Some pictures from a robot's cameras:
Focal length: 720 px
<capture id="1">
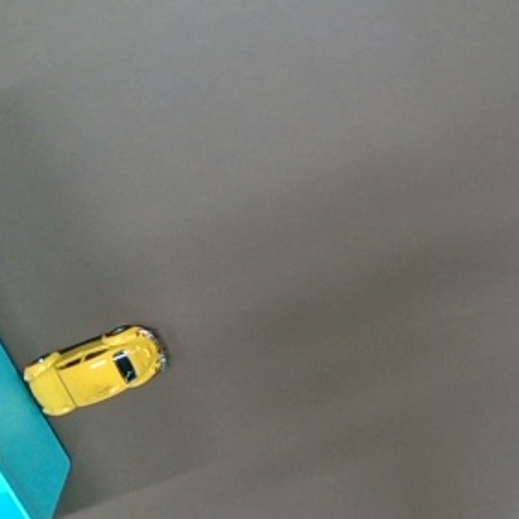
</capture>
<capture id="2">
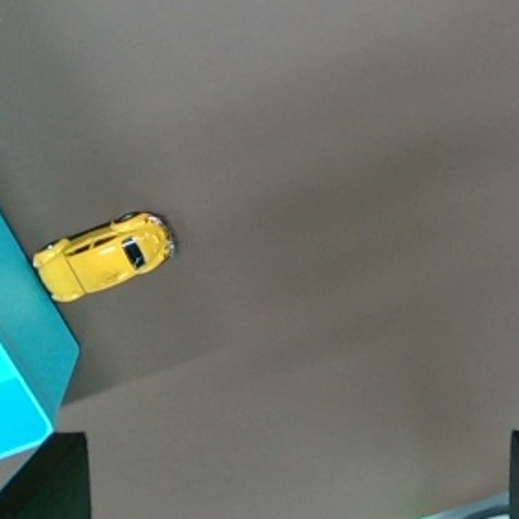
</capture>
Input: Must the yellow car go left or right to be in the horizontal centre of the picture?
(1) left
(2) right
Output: 2
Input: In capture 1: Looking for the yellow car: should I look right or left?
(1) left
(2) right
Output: 1
